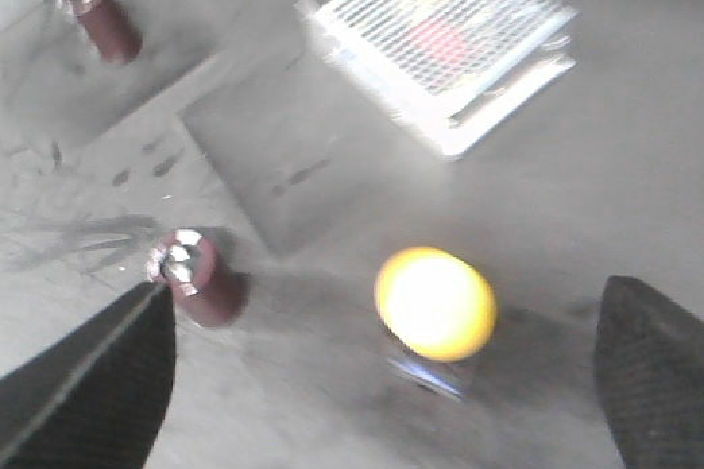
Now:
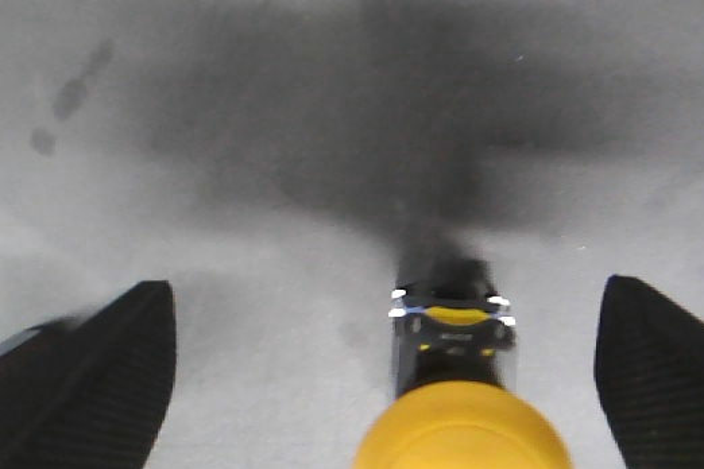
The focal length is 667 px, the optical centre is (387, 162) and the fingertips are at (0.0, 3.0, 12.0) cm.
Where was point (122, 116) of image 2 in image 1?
[319, 190]
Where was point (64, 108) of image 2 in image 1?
[295, 180]
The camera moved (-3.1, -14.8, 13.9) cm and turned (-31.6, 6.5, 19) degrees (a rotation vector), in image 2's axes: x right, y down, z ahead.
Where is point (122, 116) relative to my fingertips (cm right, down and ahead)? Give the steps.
In image 1: (319, 190)
Lens distortion: small
Corrected for the turn = (319, 190) rotated by (31.6, -6.5, -19) degrees = (173, -166)
Shift in y = -166 - 116 = -282 px
Pixels from centre = -166 - 162 = -328 px
Depth = (focal length * move down - pixels from centre * move ahead) / shift = (667 * (-14.8) - (-328) * 13.9) / (-282) = (-9871.6 - (-4559.2)) / (-282) = -5312.4 / (-282) = 18.8 cm
Right of the camera = (x - centre x) * depth / focal length = (122 - 387) * 18.8 / 667 = -7.5 cm
Down from the camera = (y - centre y) * depth / focal length = (116 - 162) * 18.8 / 667 = -1.3 cm
From the fingertips = (right, down, depth) - fingertips = (-7.5, -1.3, 18.8) - (0.0, 3.0, 12.0) = (-7.5, -4.3, 6.8) cm
Between the fingers? no
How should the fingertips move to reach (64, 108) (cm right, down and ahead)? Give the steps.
In image 1: (295, 180)
Lens distortion: small
Corrected for the turn = (295, 180) rotated by (31.6, -6.5, -19) degrees = (142, -169)
Shift in y = -169 - 108 = -277 px
Pixels from centre = -169 - 162 = -331 px
Depth = (focal length * move down - pixels from centre * move ahead) / shift = (667 * (-14.8) - (-331) * 13.9) / (-277) = (-9871.6 - (-4600.9)) / (-277) = -5270.7 / (-277) = 19.0 cm
Right of the camera = (x - centre x) * depth / focal length = (64 - 387) * 19.0 / 667 = -9.2 cm
Down from the camera = (y - centre y) * depth / focal length = (108 - 162) * 19.0 / 667 = -1.5 cm
From the fingertips = (right, down, depth) - fingertips = (-9.2, -1.5, 19.0) - (0.0, 3.0, 12.0) = (-9.2, -4.5, 7.0) cm
Between the fingers? no
